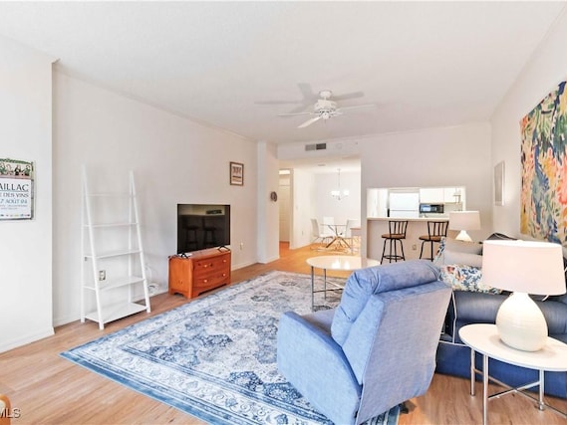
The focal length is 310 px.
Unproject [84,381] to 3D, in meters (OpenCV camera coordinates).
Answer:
(-1.42, 1.21, 2.12)

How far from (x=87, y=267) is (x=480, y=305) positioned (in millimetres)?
3744

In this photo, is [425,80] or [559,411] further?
[425,80]

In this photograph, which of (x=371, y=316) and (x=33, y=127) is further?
(x=33, y=127)

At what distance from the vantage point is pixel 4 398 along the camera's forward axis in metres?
1.27

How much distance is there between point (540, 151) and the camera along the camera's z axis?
2.73 meters

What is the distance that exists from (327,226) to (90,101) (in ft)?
24.4

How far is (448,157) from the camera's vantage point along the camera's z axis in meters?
5.54

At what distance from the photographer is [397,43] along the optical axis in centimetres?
264

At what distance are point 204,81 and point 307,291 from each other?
9.94 feet

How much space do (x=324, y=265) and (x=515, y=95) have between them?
2910 millimetres

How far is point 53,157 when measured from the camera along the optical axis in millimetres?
3013

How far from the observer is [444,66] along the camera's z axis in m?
3.11

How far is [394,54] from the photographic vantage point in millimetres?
2830

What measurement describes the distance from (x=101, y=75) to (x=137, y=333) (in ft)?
8.78

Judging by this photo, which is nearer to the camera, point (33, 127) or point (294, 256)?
point (33, 127)

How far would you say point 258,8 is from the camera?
2.12 m

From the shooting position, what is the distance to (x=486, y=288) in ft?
7.55

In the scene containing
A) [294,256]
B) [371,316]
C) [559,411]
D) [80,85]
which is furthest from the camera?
[294,256]

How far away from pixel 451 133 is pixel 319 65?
142 inches

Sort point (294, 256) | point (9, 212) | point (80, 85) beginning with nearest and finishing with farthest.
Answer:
point (9, 212), point (80, 85), point (294, 256)

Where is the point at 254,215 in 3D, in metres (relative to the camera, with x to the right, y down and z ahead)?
(-0.63, 0.06, 6.52)

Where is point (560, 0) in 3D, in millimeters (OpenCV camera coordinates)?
(1863, -1432, 2160)
